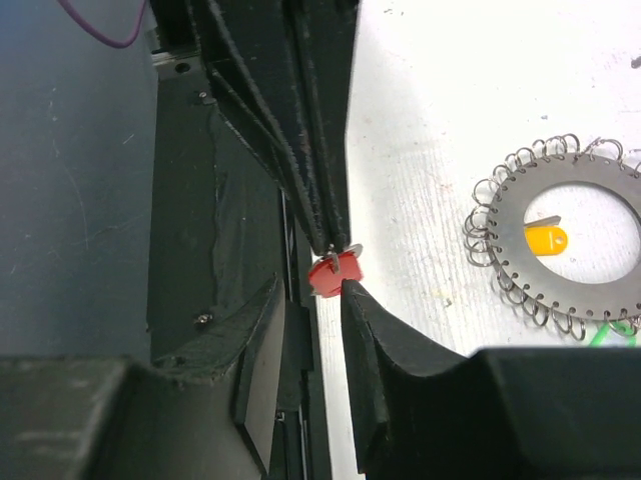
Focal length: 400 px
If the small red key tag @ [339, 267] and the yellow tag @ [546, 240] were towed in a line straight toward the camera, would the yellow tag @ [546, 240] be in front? no
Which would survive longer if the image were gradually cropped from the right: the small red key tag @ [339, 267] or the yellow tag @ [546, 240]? the small red key tag
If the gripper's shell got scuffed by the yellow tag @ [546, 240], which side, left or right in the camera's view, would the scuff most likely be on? right
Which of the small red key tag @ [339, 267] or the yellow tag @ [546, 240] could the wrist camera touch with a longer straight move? the yellow tag
